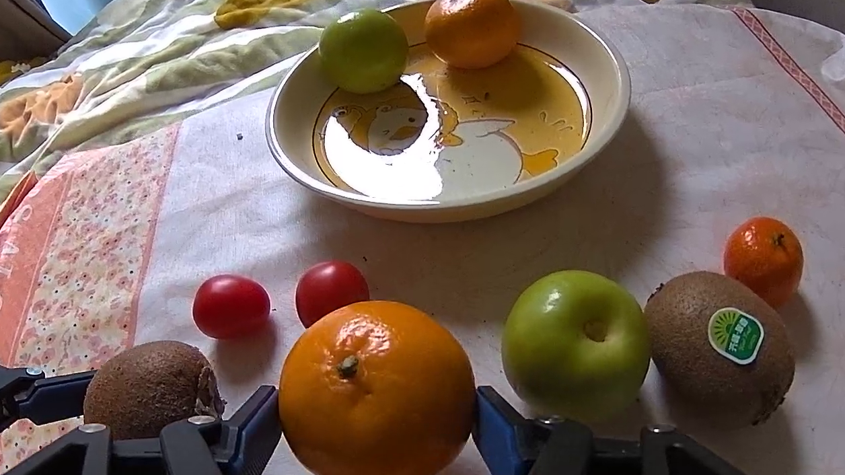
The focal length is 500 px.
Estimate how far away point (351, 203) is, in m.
0.215
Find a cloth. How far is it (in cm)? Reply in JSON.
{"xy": [202, 38], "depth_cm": 84.4}
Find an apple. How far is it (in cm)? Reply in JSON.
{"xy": [575, 332], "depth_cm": 14.3}
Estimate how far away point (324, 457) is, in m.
0.119
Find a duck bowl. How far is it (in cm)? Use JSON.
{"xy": [449, 144], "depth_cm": 26.0}
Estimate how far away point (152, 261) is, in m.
0.279
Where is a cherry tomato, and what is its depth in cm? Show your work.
Location: (329, 286)
Endpoints: (295, 303), (360, 273)
Size in pixels = √((360 − 295)² + (303 − 273)²) = 72 px
True size ≈ 3.0 cm
Depth = focal length × true size / size in pixels = 500 × 3.0 / 72 = 20.8 cm
